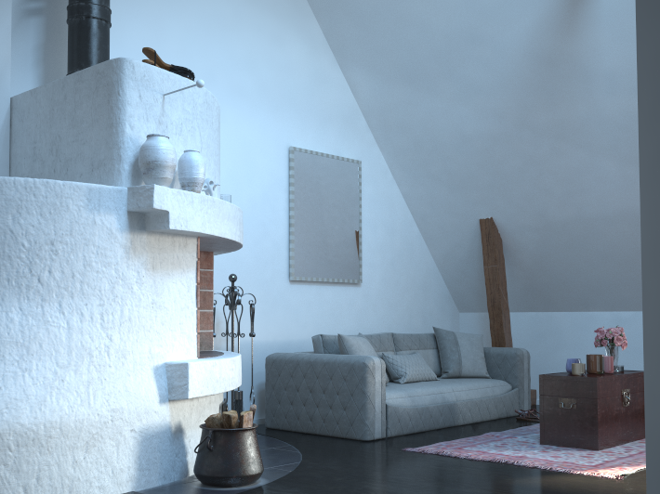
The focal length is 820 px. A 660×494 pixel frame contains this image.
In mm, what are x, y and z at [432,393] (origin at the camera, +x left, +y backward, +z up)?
(-826, -6643, -1180)

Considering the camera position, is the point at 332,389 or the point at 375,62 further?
the point at 375,62

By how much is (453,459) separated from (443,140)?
353 cm

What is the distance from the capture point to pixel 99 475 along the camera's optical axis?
401 cm

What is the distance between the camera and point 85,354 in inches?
160

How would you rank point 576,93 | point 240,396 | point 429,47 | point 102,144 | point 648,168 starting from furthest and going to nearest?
point 429,47, point 576,93, point 240,396, point 102,144, point 648,168

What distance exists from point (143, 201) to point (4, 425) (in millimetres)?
1331

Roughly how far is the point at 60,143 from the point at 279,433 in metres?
2.84

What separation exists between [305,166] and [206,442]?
11.9 ft

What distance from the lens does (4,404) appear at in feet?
12.1

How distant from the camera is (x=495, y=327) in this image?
8193mm

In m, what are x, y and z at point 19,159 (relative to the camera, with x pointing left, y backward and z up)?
(1.93, -5.09, 0.55)

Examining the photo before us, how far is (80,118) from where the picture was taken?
4.64m

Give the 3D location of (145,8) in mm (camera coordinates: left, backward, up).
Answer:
(1400, -6264, 1806)

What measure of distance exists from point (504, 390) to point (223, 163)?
10.5ft

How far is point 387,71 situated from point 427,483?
434cm

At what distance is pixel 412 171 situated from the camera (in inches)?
326

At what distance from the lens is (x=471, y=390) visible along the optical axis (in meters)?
7.05

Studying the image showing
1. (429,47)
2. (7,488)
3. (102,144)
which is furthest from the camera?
(429,47)

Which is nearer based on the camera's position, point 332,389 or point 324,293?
point 332,389

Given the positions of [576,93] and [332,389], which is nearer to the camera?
[332,389]

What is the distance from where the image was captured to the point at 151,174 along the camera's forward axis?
4346 millimetres

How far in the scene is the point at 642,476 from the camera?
4654 mm
